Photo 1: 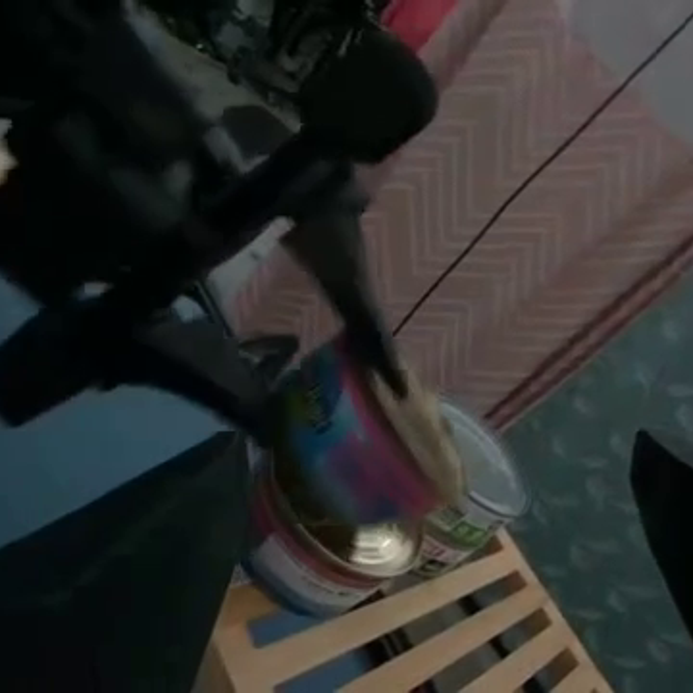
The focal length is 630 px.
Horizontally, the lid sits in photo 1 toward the right.
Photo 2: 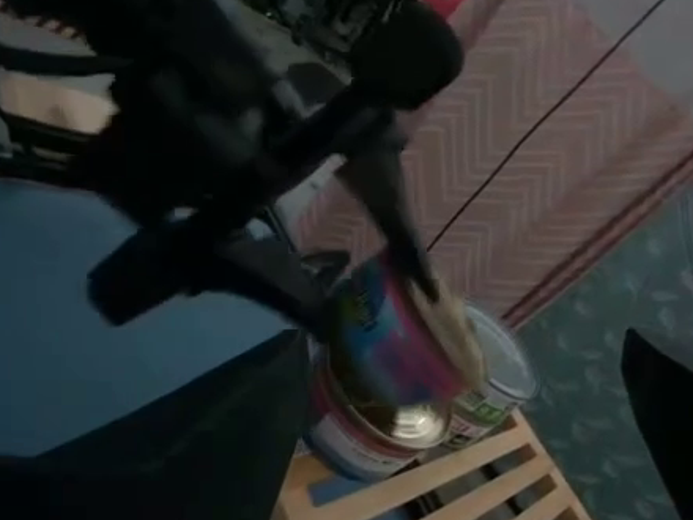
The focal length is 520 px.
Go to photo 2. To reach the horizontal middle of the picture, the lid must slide left.
